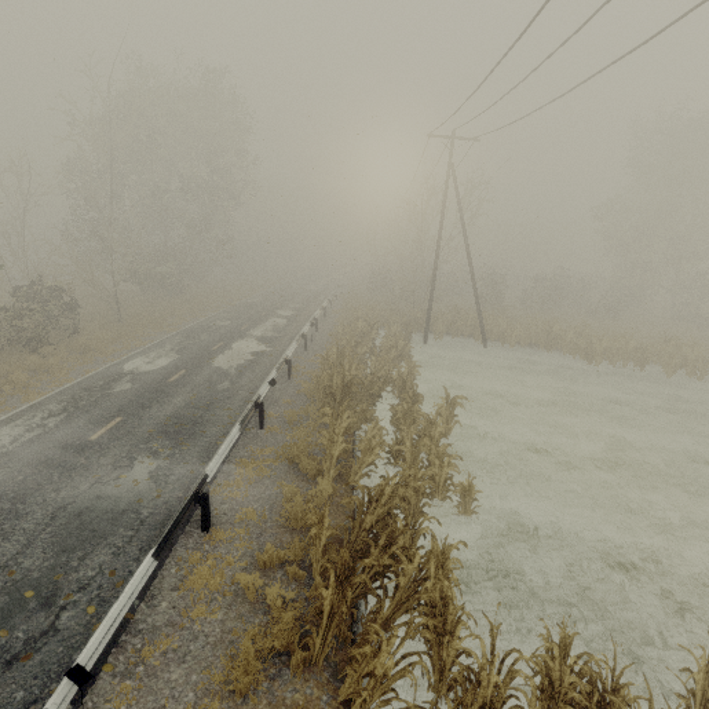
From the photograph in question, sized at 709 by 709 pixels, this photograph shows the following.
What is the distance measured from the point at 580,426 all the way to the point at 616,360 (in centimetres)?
934

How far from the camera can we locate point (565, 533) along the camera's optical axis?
10.8m

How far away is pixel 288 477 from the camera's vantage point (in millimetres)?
11530

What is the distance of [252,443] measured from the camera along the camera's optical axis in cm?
1317

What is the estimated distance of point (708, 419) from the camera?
1787 cm

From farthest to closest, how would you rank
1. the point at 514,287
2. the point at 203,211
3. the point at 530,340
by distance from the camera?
the point at 514,287
the point at 203,211
the point at 530,340

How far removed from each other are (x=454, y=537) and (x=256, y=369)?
38.8 feet

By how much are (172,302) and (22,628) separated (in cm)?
3252

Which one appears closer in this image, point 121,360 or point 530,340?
point 121,360

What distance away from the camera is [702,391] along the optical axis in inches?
826

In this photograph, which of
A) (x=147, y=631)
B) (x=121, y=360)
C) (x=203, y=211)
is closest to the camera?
(x=147, y=631)

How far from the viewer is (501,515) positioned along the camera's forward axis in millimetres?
11354

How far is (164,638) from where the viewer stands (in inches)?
274

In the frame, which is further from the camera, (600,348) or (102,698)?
(600,348)

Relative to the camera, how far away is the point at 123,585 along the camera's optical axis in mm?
7673

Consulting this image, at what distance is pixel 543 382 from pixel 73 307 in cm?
2451

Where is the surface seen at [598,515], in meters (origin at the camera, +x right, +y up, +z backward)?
(6.24, -4.09, -11.54)

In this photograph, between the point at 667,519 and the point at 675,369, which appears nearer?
the point at 667,519

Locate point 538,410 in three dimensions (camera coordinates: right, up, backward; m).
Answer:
(7.58, -2.27, -18.26)

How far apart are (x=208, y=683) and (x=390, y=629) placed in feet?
9.33

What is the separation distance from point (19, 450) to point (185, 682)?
28.1ft
